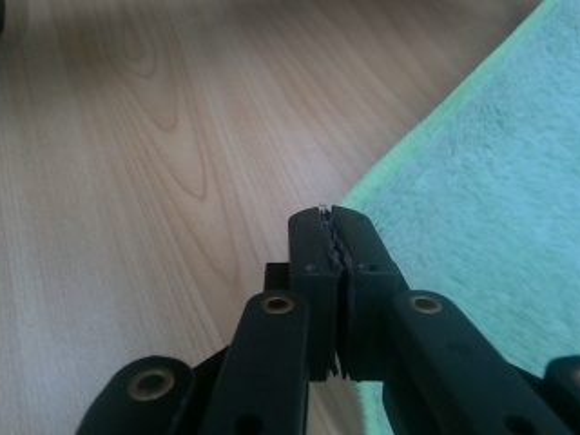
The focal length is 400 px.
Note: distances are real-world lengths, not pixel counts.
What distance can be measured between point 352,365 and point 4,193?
0.165 m

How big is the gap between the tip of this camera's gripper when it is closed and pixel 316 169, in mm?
63

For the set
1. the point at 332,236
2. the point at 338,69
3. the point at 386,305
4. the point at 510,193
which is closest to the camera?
the point at 386,305

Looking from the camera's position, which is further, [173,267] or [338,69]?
[338,69]

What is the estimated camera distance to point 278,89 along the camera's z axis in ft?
0.623

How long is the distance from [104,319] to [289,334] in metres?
0.105

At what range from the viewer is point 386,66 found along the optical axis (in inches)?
7.69

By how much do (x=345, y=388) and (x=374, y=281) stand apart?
57 millimetres

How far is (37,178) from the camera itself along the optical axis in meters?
0.170

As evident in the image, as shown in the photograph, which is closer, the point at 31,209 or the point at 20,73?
the point at 31,209

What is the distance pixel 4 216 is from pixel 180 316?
8.8 cm

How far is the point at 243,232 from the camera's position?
0.514 ft

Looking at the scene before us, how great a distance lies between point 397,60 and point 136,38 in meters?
0.136

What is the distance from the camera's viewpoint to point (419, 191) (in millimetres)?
163

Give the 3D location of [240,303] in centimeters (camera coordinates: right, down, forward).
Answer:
(-1.8, 3.2, 14.4)

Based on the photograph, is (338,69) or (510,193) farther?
(338,69)

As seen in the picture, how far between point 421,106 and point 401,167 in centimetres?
3.8

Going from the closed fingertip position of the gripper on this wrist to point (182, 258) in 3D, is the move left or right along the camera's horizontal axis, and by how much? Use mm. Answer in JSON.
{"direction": "left", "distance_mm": 51}

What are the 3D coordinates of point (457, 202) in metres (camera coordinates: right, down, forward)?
(0.069, -0.006, 0.161)

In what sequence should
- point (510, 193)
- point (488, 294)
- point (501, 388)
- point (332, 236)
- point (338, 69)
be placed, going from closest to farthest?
point (501, 388), point (332, 236), point (488, 294), point (510, 193), point (338, 69)

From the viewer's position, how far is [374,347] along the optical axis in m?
0.077

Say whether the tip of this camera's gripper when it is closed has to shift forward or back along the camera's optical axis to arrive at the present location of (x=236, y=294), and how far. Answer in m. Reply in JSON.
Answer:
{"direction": "forward", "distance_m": 0.033}

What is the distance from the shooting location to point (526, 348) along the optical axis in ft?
0.391

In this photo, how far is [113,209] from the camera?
0.533ft

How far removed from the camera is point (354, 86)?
19.0cm

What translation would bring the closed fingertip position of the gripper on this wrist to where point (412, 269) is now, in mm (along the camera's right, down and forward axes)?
(35, 12, 29)

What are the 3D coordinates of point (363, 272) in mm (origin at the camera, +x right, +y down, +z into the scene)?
(14, 11, 76)
